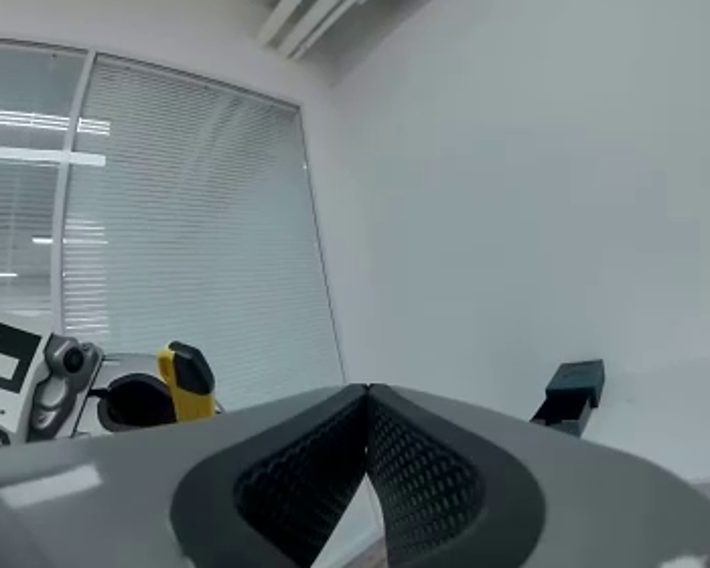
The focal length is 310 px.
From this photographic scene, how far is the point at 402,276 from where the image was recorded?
1.288 m

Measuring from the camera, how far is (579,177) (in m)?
0.765

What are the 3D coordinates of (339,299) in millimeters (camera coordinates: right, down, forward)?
(-66, 66, 1317)

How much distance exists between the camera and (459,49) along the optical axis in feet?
3.234

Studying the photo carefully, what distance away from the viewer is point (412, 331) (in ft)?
4.155

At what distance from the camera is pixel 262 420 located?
0.290ft

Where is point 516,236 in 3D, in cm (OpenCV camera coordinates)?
(53.7, -15.2, 93.0)

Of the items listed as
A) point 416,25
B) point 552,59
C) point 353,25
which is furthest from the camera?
point 353,25

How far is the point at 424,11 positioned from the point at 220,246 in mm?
1377

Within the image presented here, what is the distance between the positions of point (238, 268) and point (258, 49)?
3.658 feet

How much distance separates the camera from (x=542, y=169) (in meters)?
0.842

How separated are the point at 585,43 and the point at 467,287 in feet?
3.104

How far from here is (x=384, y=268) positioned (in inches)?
53.45

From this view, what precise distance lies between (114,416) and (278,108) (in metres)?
1.415

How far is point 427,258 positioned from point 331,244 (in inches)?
16.65

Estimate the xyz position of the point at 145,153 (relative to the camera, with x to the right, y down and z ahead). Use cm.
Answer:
(-74.9, -44.0, 91.3)

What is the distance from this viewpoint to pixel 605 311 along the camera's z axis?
2.478 feet

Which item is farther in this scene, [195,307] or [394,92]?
[394,92]

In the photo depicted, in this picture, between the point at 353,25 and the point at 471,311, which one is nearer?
the point at 471,311

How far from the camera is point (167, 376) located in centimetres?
17.4

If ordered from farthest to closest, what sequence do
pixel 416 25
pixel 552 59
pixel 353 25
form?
pixel 353 25 > pixel 416 25 > pixel 552 59

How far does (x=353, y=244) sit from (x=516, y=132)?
831 millimetres

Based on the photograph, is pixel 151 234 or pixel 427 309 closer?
pixel 151 234
